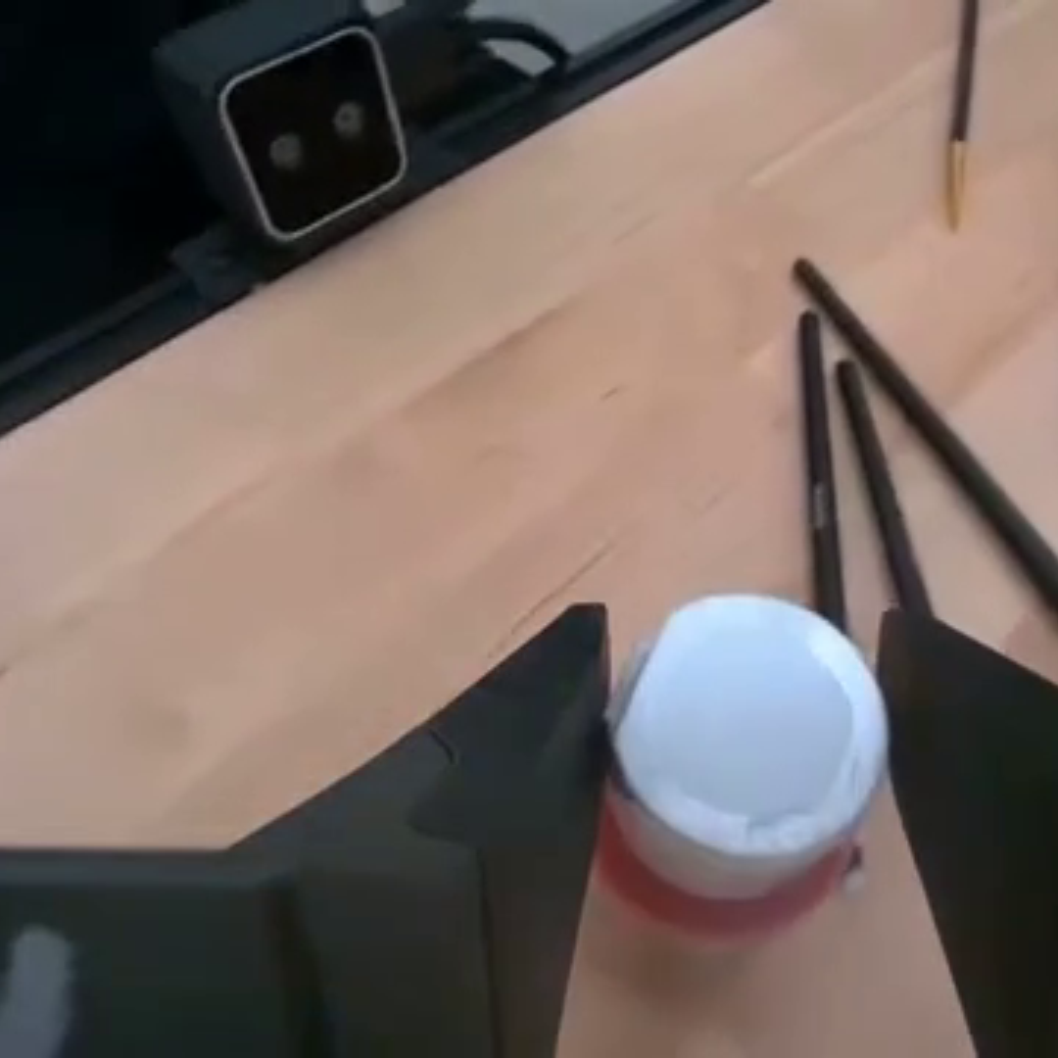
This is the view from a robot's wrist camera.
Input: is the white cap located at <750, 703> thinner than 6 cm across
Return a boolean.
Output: true
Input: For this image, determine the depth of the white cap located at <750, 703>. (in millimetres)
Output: I'd say 92 mm.
